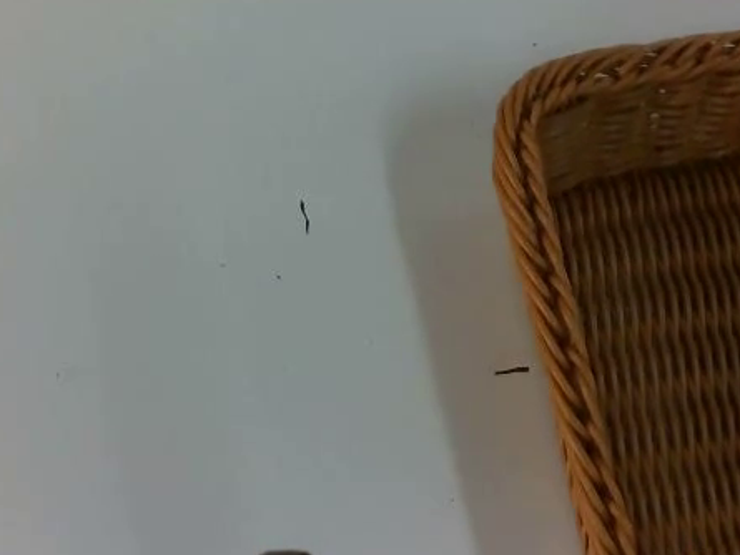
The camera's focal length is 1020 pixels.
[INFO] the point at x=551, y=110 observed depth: 36 centimeters
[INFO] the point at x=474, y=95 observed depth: 43 centimeters
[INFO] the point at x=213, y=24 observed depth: 42 centimeters
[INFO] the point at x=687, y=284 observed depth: 41 centimeters
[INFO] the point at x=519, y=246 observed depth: 34 centimeters
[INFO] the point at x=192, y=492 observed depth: 36 centimeters
